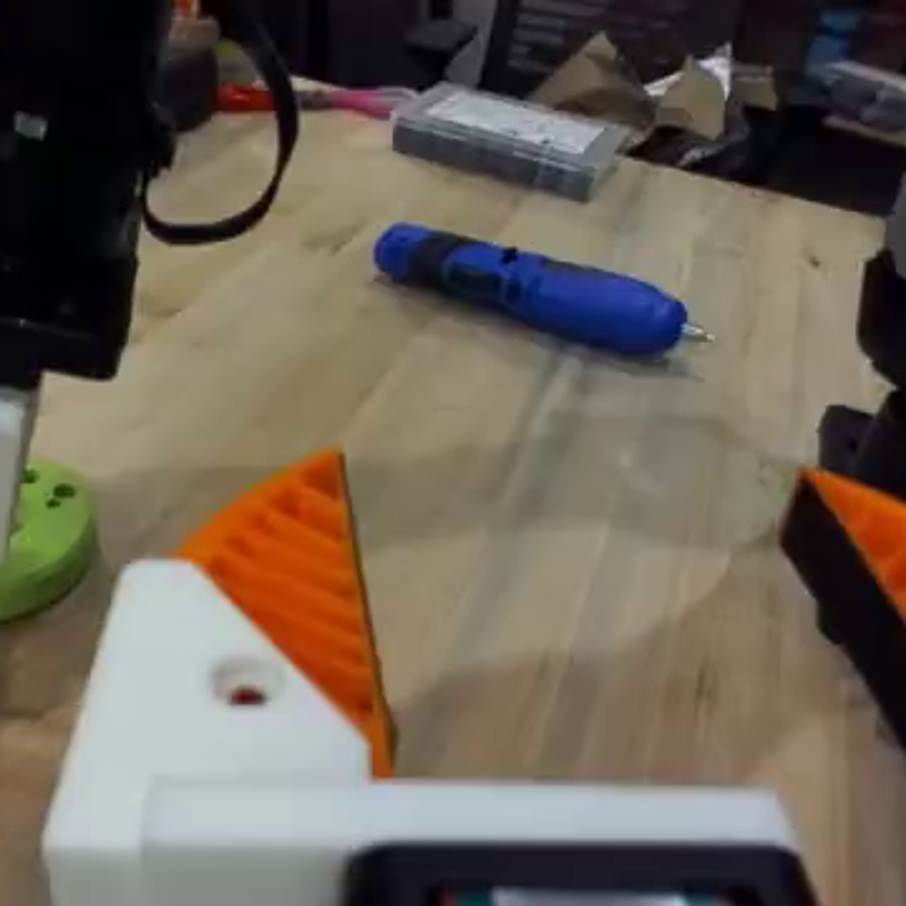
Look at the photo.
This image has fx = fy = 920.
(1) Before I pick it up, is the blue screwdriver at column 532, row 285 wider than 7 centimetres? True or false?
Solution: False.
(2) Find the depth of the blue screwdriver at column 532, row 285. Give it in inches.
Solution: About 22.5 inches.
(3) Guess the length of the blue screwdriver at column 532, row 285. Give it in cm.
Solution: Looks like 20.7 centimetres.
